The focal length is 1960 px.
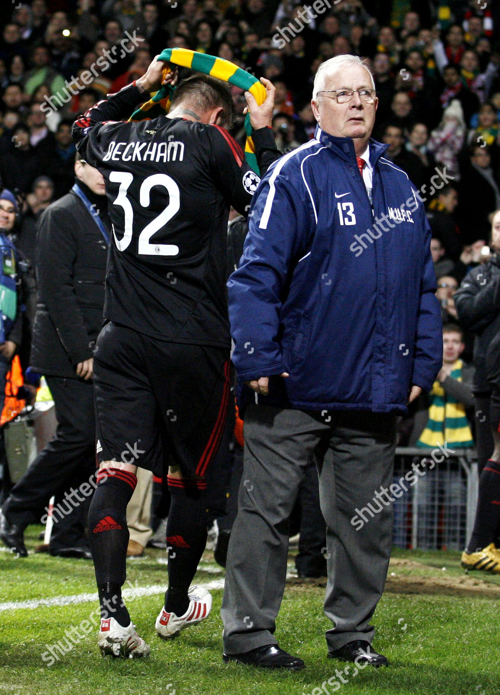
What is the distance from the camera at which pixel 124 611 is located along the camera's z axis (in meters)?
6.66

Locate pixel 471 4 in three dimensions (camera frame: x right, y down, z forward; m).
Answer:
(3.02, -4.69, 26.81)

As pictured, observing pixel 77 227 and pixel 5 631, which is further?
pixel 77 227

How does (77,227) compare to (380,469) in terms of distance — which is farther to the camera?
(77,227)

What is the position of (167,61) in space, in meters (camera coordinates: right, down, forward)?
(-0.32, -1.13, 7.73)

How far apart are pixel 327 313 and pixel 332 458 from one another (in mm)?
592

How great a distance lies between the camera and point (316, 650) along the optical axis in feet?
23.6

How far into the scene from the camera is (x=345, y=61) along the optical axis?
712 cm

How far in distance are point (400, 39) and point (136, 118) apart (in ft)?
61.5

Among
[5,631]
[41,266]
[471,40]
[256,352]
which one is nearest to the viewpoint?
[256,352]

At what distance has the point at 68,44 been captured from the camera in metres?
28.3

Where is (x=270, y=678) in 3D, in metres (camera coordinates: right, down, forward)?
(0.07, 1.03, 6.12)

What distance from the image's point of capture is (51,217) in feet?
38.6

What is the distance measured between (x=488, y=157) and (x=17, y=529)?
1093cm

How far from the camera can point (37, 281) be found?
38.9ft

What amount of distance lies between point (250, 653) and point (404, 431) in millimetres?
9990

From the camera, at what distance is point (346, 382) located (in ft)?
21.8

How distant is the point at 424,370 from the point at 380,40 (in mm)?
19421

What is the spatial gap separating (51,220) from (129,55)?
16.1m

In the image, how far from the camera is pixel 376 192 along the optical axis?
275 inches

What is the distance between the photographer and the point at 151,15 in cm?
2827

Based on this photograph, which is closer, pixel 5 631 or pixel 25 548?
pixel 5 631

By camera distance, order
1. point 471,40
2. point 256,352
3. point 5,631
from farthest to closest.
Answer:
point 471,40
point 5,631
point 256,352
